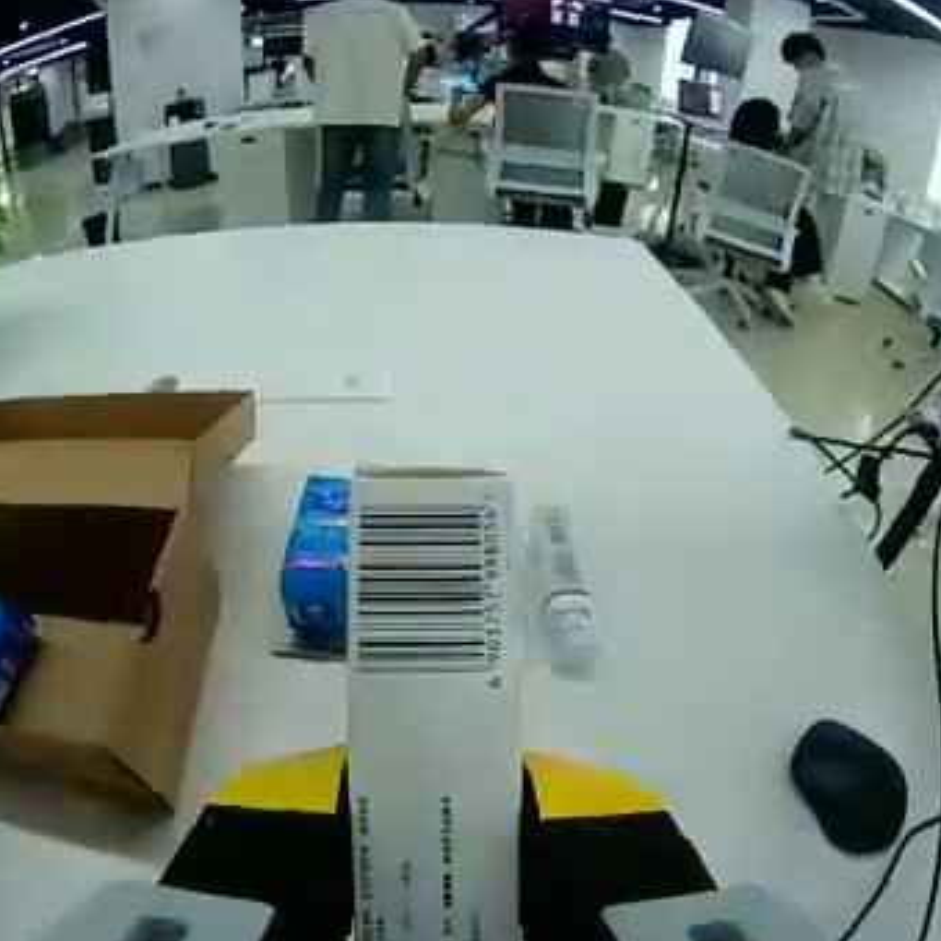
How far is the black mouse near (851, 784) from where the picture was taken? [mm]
That's 248 mm.

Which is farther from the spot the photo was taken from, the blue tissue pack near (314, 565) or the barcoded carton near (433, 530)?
The blue tissue pack lies farther out.

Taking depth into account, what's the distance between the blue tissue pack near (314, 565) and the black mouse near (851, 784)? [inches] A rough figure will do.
~14 in

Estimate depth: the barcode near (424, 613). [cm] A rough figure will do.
Somewhere near 9 cm.

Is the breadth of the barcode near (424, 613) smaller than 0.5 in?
No.

